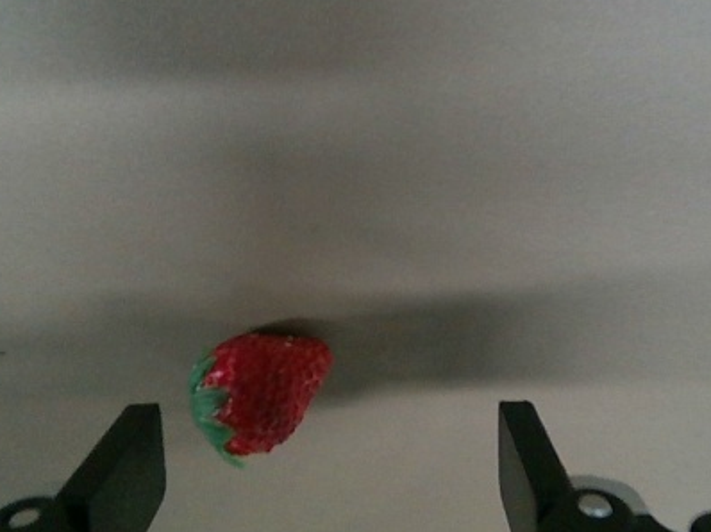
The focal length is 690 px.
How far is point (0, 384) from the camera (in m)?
0.202
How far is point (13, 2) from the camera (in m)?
0.159
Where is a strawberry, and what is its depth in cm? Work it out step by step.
Location: (256, 384)
Opposite edges: (203, 433), (316, 339)
Span in the image = √((316 - 203)² + (433 - 339)²) = 147 px
Real span ≈ 3.7 cm
Distance = focal length × real span / span in the image = 690 × 3.7 / 147 = 17.4 cm
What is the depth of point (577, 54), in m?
0.159
